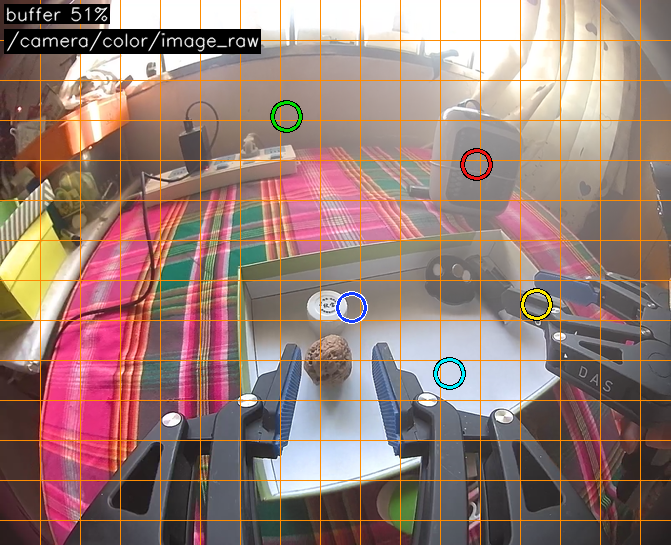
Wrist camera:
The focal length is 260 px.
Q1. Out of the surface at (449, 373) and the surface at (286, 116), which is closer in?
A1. the surface at (449, 373)

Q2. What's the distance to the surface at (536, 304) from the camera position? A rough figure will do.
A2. roughly 12 cm

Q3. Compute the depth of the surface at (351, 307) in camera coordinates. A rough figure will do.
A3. roughly 19 cm

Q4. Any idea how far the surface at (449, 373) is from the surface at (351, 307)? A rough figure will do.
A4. roughly 9 cm

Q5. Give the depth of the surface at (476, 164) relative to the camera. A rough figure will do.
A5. roughly 24 cm

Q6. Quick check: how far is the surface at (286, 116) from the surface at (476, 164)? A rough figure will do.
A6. roughly 39 cm

